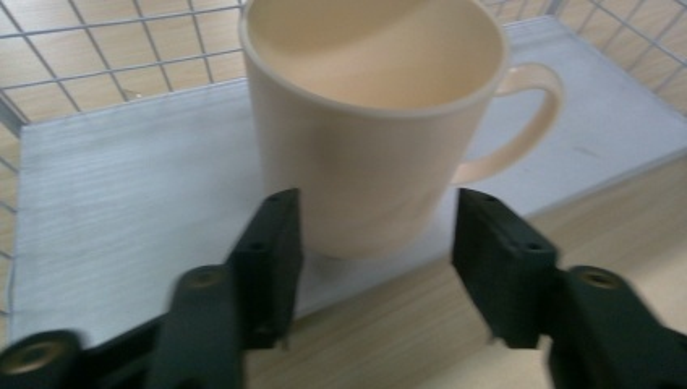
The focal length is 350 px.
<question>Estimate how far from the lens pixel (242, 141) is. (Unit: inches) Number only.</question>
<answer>7.8</answer>
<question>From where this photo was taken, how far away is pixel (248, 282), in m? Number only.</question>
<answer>0.071</answer>
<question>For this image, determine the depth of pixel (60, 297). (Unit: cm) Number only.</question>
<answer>14.3</answer>
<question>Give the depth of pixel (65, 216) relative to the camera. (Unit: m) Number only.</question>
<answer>0.164</answer>
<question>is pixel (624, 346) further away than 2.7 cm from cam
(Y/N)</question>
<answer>Y.</answer>
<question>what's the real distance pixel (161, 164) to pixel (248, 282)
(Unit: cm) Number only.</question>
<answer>14.0</answer>
